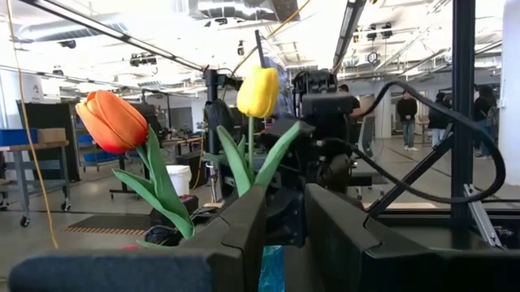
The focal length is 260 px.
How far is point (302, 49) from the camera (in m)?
5.125
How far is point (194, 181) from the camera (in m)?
3.826
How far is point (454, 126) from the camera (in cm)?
64.9
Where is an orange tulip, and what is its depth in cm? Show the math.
Location: (113, 122)
Edge pixels: (94, 139), (129, 104)
Span in pixels = sqrt((129 - 94)^2 + (139 - 104)^2) = 49 px
Physical span: about 3.3 cm
Depth = focal length * physical span / span in pixels = 260 * 3.3 / 49 = 17.5 cm
